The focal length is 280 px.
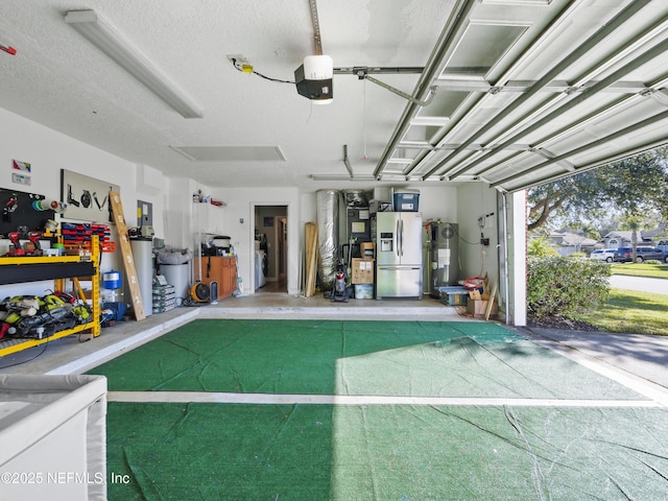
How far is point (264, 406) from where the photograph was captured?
7.52 ft

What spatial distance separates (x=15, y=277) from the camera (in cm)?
281

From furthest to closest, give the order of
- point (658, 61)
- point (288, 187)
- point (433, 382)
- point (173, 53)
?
point (288, 187)
point (433, 382)
point (173, 53)
point (658, 61)

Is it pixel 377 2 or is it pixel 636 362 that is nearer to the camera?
pixel 377 2

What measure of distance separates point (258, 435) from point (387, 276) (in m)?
4.62

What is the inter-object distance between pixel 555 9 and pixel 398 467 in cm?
275

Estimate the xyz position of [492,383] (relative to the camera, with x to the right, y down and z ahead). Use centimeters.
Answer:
(151, 127, 269)

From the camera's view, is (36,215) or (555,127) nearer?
(555,127)

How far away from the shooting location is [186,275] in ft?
19.1

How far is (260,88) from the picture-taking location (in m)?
2.71

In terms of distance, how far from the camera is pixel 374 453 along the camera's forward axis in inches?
70.6

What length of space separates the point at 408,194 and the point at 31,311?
241 inches

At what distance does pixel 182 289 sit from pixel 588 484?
6069 mm

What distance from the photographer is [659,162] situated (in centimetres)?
510

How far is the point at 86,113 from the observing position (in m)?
3.26

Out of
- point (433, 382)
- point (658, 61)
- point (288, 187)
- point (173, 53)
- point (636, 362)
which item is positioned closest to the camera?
point (658, 61)

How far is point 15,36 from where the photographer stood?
2.09m

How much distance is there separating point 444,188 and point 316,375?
572cm

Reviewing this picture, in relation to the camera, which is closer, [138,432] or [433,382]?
[138,432]

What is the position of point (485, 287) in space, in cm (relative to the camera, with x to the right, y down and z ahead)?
(288, 70, 534)

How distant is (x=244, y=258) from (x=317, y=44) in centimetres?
579

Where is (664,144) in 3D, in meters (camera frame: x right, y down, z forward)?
(2.89, -0.93, 2.47)

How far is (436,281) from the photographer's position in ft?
21.1
